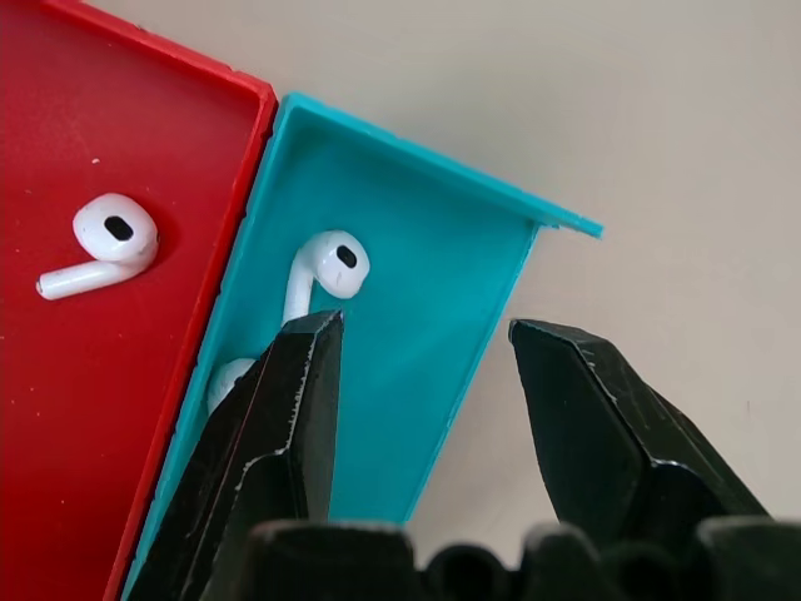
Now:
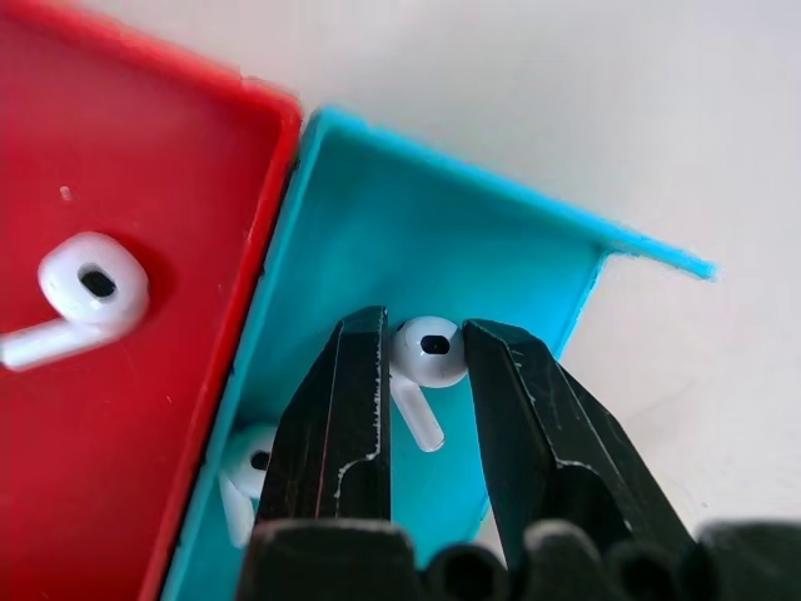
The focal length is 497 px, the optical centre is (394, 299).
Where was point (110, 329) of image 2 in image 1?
[127, 267]
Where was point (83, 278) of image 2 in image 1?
[108, 224]
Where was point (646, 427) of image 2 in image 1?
hidden
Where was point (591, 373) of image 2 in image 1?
hidden
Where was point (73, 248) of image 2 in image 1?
[100, 203]
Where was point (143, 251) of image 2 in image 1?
[154, 209]
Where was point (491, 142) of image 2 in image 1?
[435, 131]
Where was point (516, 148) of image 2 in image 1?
[455, 137]
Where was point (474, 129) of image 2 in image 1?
[421, 121]
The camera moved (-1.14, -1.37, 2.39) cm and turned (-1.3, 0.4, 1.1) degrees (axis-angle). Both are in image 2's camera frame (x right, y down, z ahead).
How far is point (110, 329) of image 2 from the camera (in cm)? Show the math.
Same point in image 1: (127, 267)
Lens distortion: small
With the camera's turn undone = (127, 267) rotated by (1.3, -0.4, -1.1) degrees = (121, 261)
Parallax in y = 261 - 329 = -68 px
Pixels from centre = 261 - 299 = -38 px
Depth = (focal length * move down - pixels from centre * move ahead) / parallax = (497 * (-1.37) - (-38) * 2.39) / (-68) = (-680.89 - (-90.82)) / (-68) = -590.07 / (-68) = 8.7 cm
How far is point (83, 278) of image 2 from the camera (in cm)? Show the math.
Same point in image 1: (108, 224)
Lens distortion: small
With the camera's turn undone = (108, 224) rotated by (1.3, -0.4, -1.1) degrees = (101, 218)
Parallax in y = 218 - 278 = -60 px
Pixels from centre = 218 - 299 = -81 px
Depth = (focal length * move down - pixels from centre * move ahead) / parallax = (497 * (-1.37) - (-81) * 2.39) / (-60) = (-680.89 - (-193.59)) / (-60) = -487.3 / (-60) = 8.1 cm
